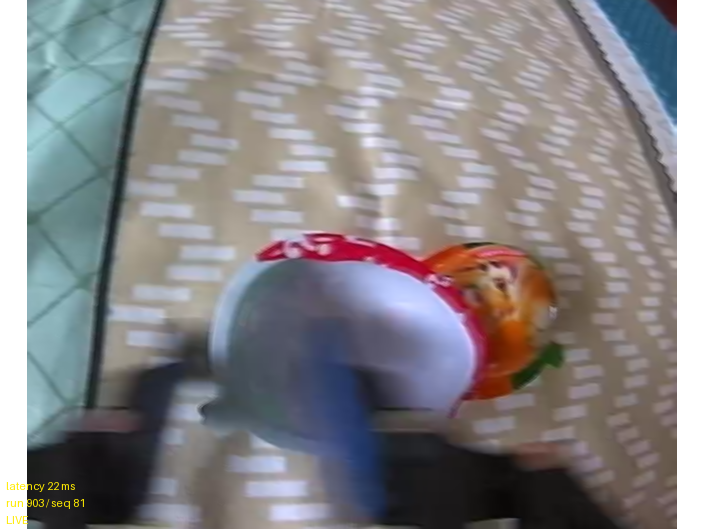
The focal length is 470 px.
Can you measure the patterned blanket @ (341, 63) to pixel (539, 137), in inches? 4.0 inches
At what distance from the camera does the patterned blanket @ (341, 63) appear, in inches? 7.5 inches
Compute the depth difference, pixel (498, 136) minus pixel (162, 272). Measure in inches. 2.8 inches
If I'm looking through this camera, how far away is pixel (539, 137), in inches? 8.4 inches
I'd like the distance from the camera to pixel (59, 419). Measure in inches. 4.1 inches
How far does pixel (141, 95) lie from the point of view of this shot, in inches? 6.0 inches
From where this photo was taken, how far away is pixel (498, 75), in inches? 8.8 inches
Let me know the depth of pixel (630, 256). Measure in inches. 7.9 inches
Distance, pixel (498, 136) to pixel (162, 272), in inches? 6.0 inches
